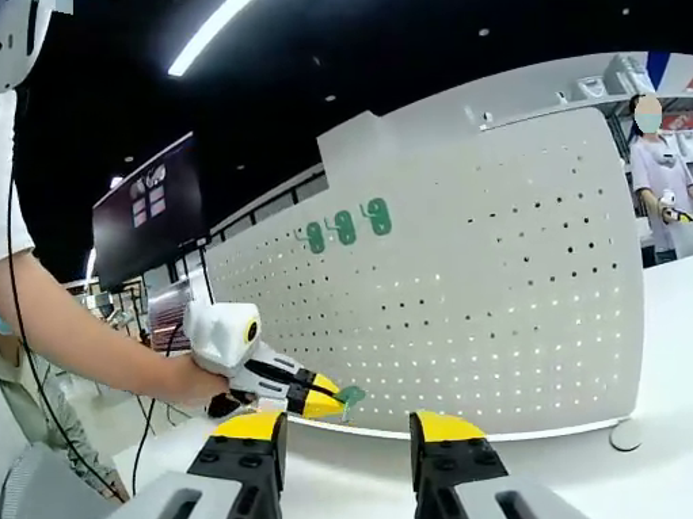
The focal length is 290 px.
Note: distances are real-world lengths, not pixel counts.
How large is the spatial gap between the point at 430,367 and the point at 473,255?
0.488ft

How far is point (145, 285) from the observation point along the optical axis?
3.31m

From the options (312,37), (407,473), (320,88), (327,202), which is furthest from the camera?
(320,88)

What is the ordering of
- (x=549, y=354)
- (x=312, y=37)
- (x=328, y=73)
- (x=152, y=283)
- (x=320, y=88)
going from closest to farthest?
(x=549, y=354), (x=312, y=37), (x=328, y=73), (x=320, y=88), (x=152, y=283)

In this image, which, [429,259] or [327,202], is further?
[327,202]

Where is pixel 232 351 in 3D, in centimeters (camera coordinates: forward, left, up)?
(26.2, 11.5, -9.1)

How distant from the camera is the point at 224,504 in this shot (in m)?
0.04

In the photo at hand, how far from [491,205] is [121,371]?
0.43 metres

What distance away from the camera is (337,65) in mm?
2129

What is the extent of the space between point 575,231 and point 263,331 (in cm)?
49.6

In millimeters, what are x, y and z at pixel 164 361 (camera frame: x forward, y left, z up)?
(261, 205, -111)

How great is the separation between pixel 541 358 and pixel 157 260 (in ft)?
3.04

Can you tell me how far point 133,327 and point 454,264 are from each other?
4960 millimetres

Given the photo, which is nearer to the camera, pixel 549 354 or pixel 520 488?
pixel 520 488

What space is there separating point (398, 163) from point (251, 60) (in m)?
2.29

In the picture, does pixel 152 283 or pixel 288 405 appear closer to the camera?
pixel 288 405

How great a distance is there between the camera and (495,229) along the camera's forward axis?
0.896 feet

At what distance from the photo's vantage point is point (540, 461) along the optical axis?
0.21 metres

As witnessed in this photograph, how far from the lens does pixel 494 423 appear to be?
0.29 m

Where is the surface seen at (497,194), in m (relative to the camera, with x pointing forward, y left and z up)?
(0.267, -0.157, 0.070)

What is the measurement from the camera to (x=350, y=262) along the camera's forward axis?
37.4cm

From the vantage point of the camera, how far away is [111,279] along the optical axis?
77.3cm

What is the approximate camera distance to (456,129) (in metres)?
2.48
